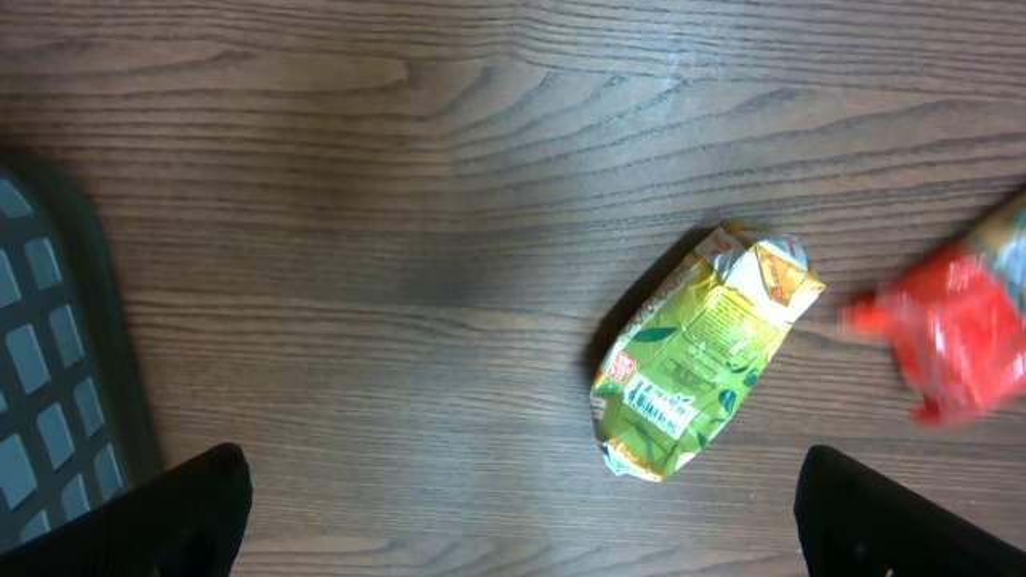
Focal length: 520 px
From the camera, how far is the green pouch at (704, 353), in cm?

24.4 cm from the camera.

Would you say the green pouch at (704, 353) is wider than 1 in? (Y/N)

Y.

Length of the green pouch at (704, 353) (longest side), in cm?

Probably 13.8 cm.

